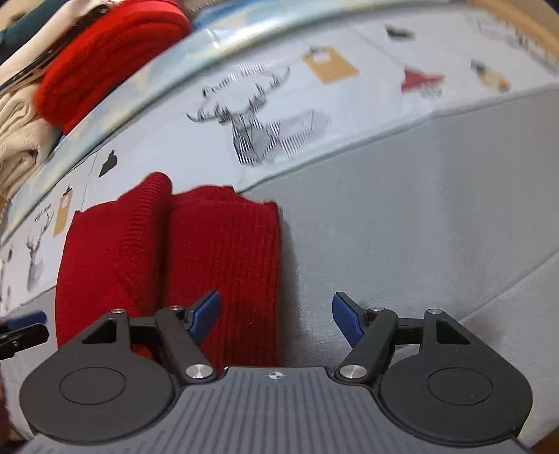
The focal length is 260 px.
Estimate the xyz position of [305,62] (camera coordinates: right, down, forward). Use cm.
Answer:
(4.7, -28.0, 35.8)

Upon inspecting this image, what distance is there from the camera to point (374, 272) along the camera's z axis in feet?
0.667

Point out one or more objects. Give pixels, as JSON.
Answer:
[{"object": "red sweater", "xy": [167, 258]}]

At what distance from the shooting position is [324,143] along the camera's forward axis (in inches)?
10.83

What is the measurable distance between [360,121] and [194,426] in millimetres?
309

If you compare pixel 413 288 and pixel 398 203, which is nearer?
pixel 413 288

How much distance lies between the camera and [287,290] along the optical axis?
0.725 ft

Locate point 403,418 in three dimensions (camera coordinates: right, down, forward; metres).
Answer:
(0.026, 0.038, 0.039)

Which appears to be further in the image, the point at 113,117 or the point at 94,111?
the point at 94,111

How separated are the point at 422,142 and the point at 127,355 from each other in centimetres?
29.6

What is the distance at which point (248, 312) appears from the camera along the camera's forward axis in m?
0.162

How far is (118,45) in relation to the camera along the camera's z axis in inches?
19.04

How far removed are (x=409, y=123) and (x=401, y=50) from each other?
18.8 centimetres

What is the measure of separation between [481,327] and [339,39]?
0.482m

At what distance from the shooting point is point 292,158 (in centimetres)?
27.9

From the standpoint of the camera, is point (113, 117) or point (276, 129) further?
point (113, 117)

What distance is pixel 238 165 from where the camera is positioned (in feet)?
0.986

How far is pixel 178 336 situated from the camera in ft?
0.238
